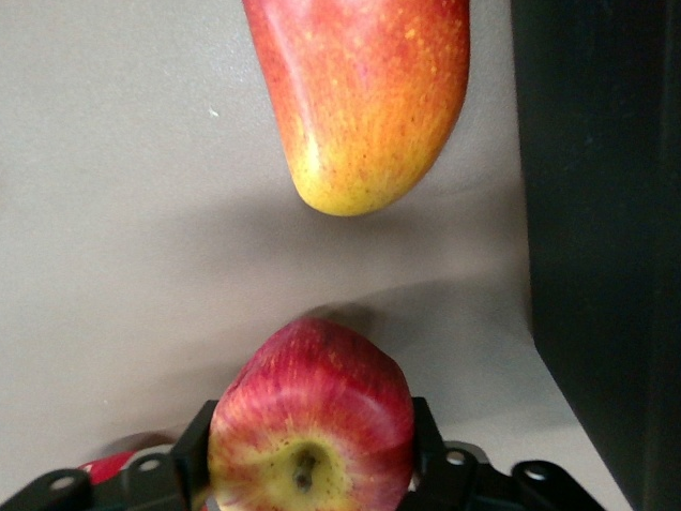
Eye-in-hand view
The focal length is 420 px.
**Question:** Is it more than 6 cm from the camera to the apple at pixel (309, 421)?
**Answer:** Yes.

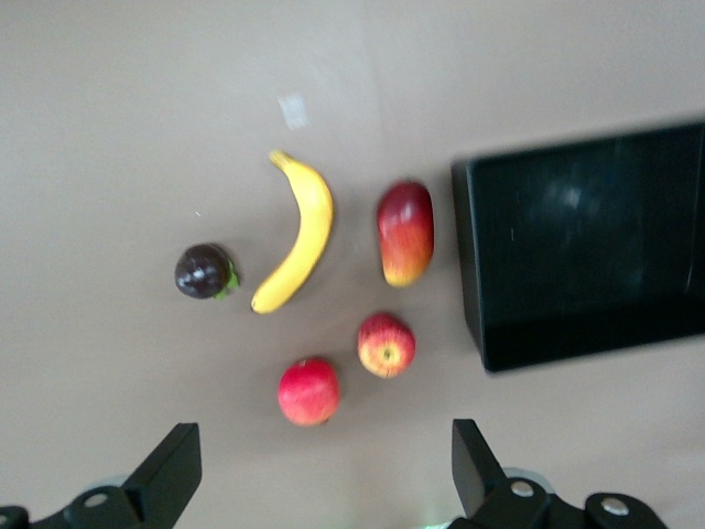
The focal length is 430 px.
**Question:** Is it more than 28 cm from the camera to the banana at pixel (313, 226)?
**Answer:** Yes.

